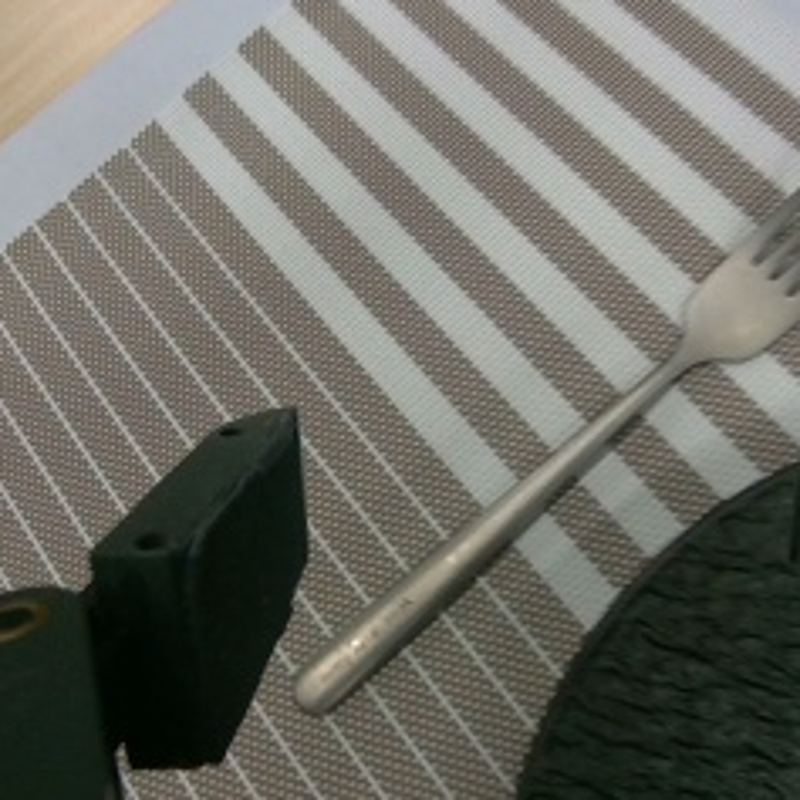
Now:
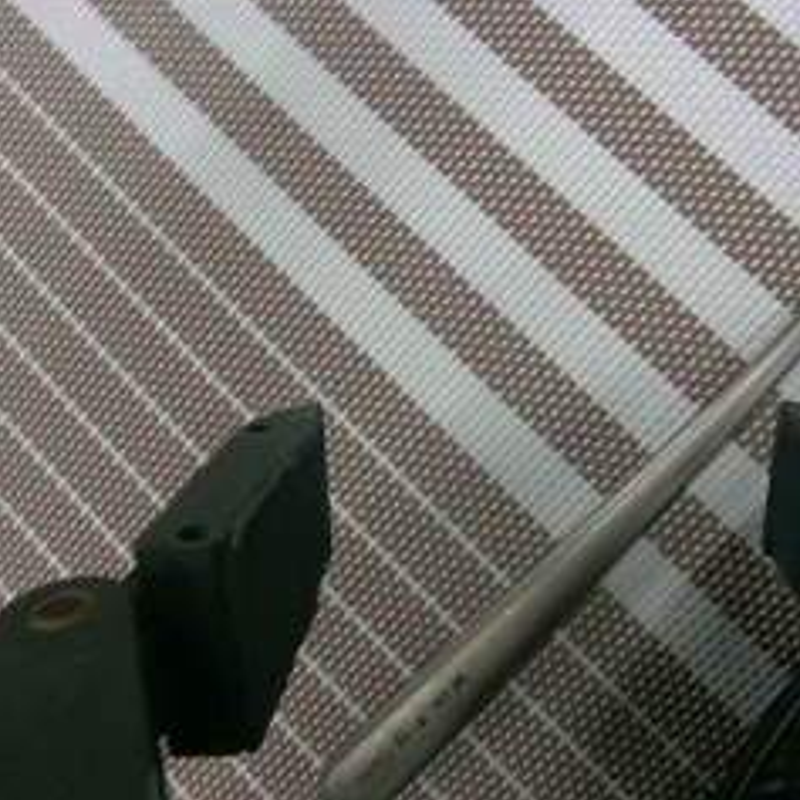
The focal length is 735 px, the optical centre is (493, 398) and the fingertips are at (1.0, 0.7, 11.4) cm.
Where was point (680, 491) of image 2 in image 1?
[571, 480]
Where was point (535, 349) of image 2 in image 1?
[479, 376]
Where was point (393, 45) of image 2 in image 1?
[400, 167]
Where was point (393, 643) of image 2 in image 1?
[361, 580]
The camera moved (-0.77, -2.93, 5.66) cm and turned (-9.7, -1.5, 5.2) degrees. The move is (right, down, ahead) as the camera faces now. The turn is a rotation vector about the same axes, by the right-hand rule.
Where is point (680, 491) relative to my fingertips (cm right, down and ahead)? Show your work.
Same point in image 1: (571, 480)
Lens distortion: small
With the camera's turn undone = (571, 480) rotated by (9.7, 1.5, -5.2) degrees = (592, 347)
Disparity in y = 347 - 491 = -144 px
Pixels from centre = 347 - 398 = -51 px
Depth = (focal length · move down - pixels from centre · move ahead) / disparity = (735 · (-2.93) - (-51) · 5.66) / (-144) = (-2153.55 - (-288.66)) / (-144) = -1864.89 / (-144) = 13.0 cm
Right of the camera = (x - centre x) · depth / focal length = (680 - 493) · 13.0 / 735 = 3.3 cm
Down from the camera = (y - centre y) · depth / focal length = (491 - 398) · 13.0 / 735 = 1.6 cm
From the fingertips = (right, down, depth) - fingertips = (3.3, 1.6, 13.0) - (1.0, 0.7, 11.4) = (2.3, 0.9, 1.6) cm
Between the fingers? maybe
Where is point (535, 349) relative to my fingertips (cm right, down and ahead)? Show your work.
Same point in image 1: (479, 376)
Lens distortion: small
With the camera's turn undone = (479, 376) rotated by (9.7, 1.5, -5.2) degrees = (490, 250)
Disparity in y = 250 - 349 = -99 px
Pixels from centre = 250 - 398 = -148 px
Depth = (focal length · move down - pixels from centre · move ahead) / disparity = (735 · (-2.93) - (-148) · 5.66) / (-99) = (-2153.55 - (-837.68)) / (-99) = -1315.87 / (-99) = 13.3 cm
Right of the camera = (x - centre x) · depth / focal length = (535 - 493) · 13.3 / 735 = 0.8 cm
Down from the camera = (y - centre y) · depth / focal length = (349 - 398) · 13.3 / 735 = -0.9 cm
From the fingertips = (right, down, depth) - fingertips = (0.8, -0.9, 13.3) - (1.0, 0.7, 11.4) = (-0.2, -1.6, 1.9) cm
Between the fingers? no
